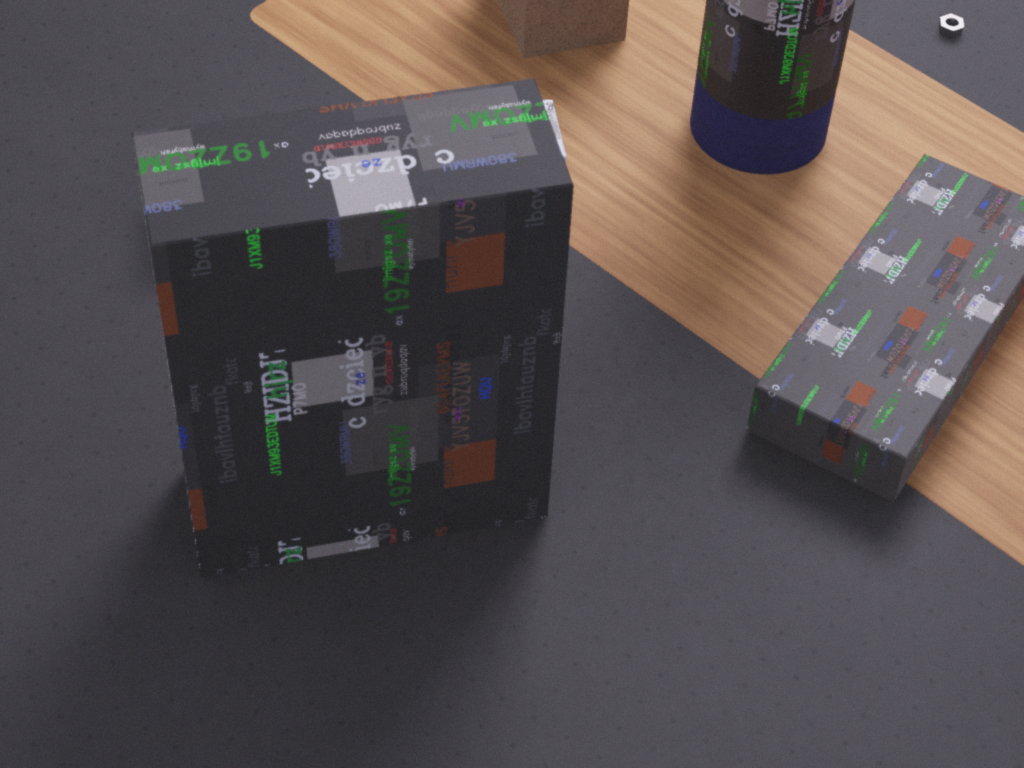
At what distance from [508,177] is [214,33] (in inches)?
16.93

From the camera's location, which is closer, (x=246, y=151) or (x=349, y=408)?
(x=246, y=151)

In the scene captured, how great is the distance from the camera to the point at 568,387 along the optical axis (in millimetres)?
970

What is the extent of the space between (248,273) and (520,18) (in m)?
0.412

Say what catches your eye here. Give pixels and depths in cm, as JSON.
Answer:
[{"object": "box", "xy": [360, 318], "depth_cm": 78.2}]

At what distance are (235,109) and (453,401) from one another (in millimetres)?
325

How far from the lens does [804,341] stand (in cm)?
94.8

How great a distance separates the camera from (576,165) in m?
1.070

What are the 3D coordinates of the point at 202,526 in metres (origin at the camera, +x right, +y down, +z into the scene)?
(-0.135, 0.062, 0.861)

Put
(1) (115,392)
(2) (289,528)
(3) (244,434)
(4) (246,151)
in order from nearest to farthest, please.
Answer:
(4) (246,151)
(3) (244,434)
(2) (289,528)
(1) (115,392)

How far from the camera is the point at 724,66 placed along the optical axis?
1028mm

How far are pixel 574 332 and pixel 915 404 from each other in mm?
175

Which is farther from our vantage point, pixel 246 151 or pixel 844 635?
pixel 844 635

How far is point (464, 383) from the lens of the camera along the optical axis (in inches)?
32.62

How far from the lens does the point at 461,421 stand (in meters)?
0.848

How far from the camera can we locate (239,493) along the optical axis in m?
0.850

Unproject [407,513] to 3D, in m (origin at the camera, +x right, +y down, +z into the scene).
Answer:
(-0.047, 0.058, 0.890)

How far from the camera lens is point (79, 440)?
93.9 centimetres
